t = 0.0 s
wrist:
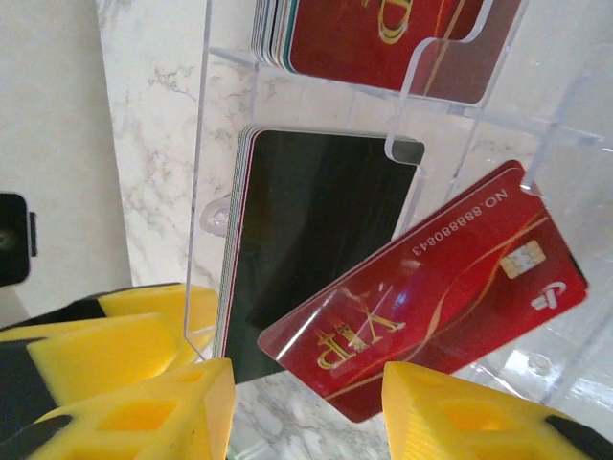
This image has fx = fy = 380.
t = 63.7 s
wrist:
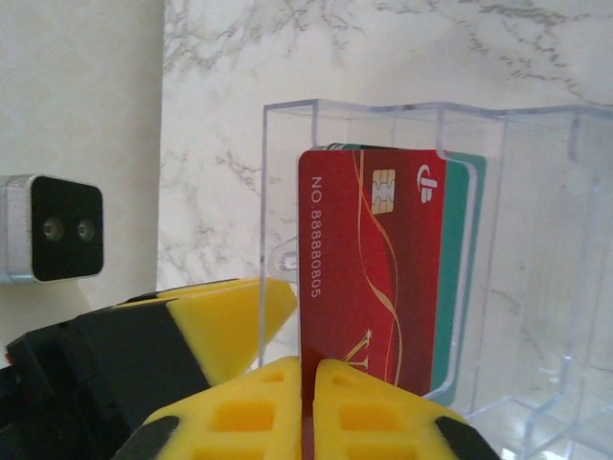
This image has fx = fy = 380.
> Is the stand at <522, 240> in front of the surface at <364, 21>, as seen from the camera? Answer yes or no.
yes
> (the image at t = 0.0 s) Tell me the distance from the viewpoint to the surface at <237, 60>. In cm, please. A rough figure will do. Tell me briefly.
Around 25 centimetres.
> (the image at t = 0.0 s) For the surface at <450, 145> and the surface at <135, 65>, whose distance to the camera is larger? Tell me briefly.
Probably the surface at <135, 65>.
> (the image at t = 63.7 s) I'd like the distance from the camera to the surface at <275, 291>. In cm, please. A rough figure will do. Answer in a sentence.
Its depth is about 14 centimetres.
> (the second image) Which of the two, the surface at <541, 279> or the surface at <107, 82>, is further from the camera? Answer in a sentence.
The farther one is the surface at <107, 82>.
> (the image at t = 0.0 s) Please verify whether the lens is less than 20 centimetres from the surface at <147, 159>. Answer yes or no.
no
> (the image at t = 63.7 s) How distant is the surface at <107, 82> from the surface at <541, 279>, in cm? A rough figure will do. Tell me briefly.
Around 46 centimetres, point to point.
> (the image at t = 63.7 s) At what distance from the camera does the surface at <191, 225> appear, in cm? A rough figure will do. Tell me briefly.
Roughly 40 centimetres.
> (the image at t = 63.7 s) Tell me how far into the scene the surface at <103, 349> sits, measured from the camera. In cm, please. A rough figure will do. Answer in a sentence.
The camera is 12 centimetres from the surface at <103, 349>.
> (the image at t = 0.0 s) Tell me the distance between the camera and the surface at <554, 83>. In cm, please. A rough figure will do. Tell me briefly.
12 centimetres.
